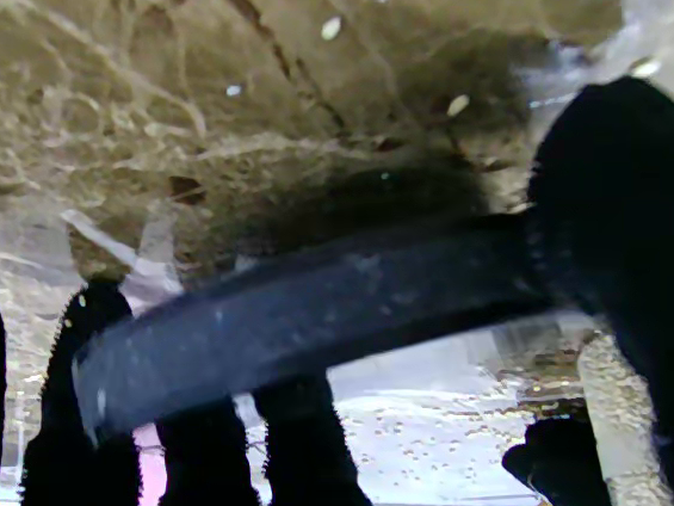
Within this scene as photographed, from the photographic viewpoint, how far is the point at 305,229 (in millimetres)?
130

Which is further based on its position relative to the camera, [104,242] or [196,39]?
[104,242]

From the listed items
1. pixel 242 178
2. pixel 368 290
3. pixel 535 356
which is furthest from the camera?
pixel 535 356

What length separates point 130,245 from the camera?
0.130m

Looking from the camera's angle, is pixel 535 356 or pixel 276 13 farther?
pixel 535 356

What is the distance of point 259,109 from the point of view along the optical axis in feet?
0.322

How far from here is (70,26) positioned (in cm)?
8.1

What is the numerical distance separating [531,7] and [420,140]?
2.6 cm

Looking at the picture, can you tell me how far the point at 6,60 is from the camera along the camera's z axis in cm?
8.4

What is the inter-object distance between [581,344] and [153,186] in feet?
0.456

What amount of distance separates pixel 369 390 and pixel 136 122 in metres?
0.154

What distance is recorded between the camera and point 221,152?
0.347 feet

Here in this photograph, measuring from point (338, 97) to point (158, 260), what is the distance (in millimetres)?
59

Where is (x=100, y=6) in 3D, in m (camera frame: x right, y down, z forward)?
(-0.030, -0.031, 0.079)

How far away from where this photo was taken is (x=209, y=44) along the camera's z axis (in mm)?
86

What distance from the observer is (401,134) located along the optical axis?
107mm

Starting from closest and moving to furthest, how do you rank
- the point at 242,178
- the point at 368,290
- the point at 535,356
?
the point at 368,290 → the point at 242,178 → the point at 535,356

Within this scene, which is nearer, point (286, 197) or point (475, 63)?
point (475, 63)

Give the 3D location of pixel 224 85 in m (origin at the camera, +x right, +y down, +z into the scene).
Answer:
(-0.016, -0.024, 0.093)

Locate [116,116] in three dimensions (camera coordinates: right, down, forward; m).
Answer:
(-0.034, -0.021, 0.096)

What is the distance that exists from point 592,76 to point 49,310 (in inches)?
5.01

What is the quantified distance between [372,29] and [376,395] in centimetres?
16.9

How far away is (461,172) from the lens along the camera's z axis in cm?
11.8
